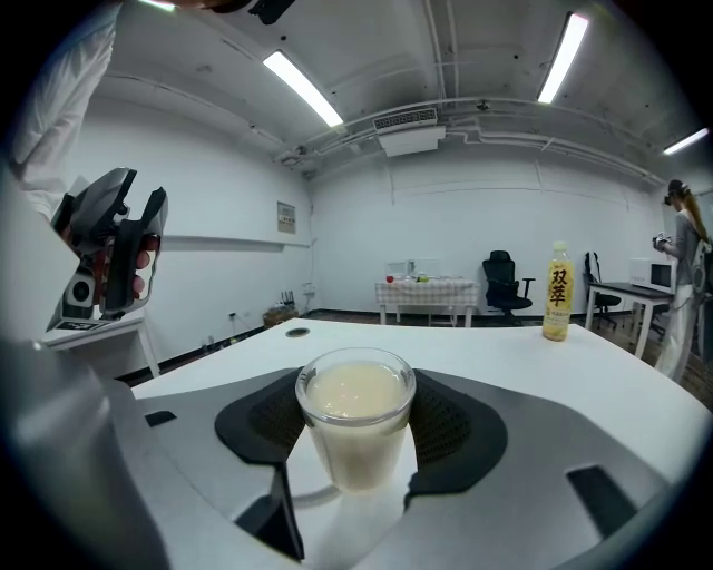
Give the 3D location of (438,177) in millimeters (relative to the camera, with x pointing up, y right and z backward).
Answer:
(1808, 1335, -2363)

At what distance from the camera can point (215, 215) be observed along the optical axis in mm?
1710

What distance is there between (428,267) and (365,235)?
1421 mm

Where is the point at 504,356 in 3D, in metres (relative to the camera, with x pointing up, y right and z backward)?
(-0.126, 0.258, -0.229)

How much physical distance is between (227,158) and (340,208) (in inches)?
82.56

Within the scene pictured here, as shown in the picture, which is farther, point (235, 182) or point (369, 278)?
point (369, 278)

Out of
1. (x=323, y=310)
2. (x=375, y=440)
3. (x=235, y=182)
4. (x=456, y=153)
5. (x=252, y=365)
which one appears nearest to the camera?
(x=375, y=440)

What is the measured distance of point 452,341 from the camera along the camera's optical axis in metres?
0.322

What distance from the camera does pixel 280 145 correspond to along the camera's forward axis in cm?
208.6

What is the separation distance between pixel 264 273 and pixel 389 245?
84.98 inches

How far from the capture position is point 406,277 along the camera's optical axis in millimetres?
2105

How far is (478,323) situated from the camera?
89.13 inches

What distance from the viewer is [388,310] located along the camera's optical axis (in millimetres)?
3049

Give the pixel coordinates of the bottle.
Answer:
(556,293)

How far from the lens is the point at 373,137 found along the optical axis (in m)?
2.229

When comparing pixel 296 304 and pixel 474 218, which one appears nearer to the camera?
pixel 474 218

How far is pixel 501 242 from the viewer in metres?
2.113

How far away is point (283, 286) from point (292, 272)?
344mm
